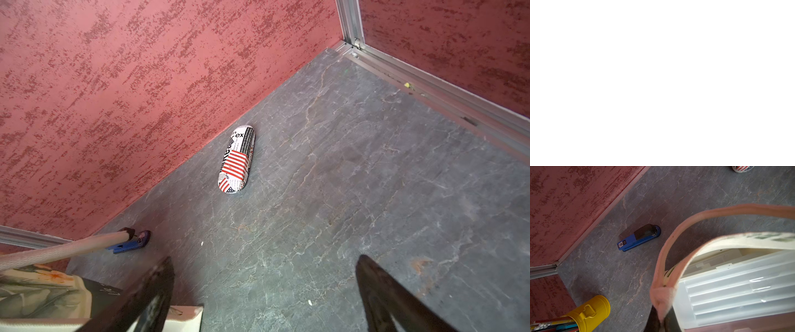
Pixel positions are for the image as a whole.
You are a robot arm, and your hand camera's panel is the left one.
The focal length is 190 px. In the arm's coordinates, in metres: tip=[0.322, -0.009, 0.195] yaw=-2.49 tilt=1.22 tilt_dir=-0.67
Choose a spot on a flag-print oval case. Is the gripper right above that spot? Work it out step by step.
Flag-print oval case: pixel (237, 158)
Going straight down, the gripper lands at: (350, 299)
Gap right in the picture ≈ -0.156 m
Gap up in the picture ≈ 0.234 m
Picture right, in the arm's axes = (cos(yaw), sin(yaw)) = (cos(-2.49), sin(-2.49)) = (-0.795, -0.606)
Picture up, in the arm's axes = (-sin(yaw), cos(yaw)) = (0.606, -0.795)
Move = gap right × picture right + gap up × picture up = -0.156 × (-0.795, -0.606) + 0.234 × (0.606, -0.795) = (0.266, -0.091) m
Target = tip + move = (0.322, -0.009) + (0.266, -0.091) = (0.588, -0.100) m
Length of the move = √(0.266² + (-0.091)²) = 0.281 m
Lined up (within 0.02 m)? 0.281 ≥ 0.02, so no
